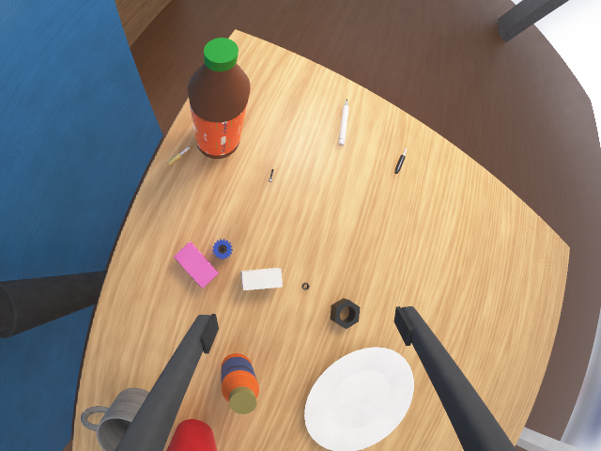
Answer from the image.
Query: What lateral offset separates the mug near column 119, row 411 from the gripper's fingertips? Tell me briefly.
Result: Maybe 0.226m left.
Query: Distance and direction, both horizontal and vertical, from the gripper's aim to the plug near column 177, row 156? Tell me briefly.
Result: It needs 0.175m left and 0.065m up.
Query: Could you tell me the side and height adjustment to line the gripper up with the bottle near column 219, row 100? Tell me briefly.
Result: It needs 0.079m left and 0.120m up.
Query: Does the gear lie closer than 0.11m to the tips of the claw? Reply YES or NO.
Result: NO.
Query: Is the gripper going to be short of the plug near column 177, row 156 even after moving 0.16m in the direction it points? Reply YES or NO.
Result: YES.
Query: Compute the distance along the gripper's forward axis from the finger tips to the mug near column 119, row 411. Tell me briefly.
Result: Roughly 0.085m ahead of the tips.
